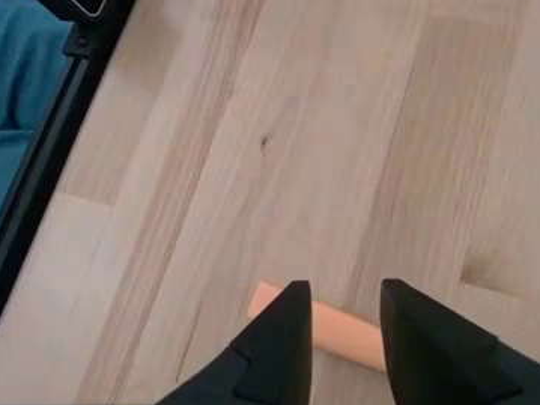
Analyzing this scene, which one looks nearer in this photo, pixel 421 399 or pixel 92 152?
pixel 421 399

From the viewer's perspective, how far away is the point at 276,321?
82 millimetres

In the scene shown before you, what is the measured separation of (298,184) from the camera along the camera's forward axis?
24.9 centimetres

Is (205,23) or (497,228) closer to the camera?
(497,228)

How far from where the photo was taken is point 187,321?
246mm

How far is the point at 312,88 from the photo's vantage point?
26.5cm

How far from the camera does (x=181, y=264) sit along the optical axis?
0.258 meters

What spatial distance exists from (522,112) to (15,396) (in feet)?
0.972

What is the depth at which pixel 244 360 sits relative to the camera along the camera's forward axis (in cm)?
6.8

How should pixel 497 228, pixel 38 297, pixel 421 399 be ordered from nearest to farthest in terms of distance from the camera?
pixel 421 399
pixel 497 228
pixel 38 297

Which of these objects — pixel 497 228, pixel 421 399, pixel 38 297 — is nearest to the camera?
pixel 421 399

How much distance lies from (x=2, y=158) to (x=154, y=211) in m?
0.295

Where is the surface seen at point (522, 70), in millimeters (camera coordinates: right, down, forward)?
(121, -64, 227)

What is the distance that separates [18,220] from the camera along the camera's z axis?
29.8cm

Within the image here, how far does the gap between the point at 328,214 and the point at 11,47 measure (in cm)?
42.8

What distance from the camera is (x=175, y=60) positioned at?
1.002 ft

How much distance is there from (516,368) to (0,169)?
517mm

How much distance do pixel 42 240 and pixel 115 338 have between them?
81 mm

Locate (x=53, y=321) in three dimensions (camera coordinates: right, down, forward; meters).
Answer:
(-0.118, 0.065, 0.274)

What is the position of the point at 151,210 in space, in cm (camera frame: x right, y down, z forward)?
(-6.5, 0.4, 27.5)

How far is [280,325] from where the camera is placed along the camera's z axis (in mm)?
80

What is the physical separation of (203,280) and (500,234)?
0.143m

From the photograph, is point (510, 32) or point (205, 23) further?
point (205, 23)
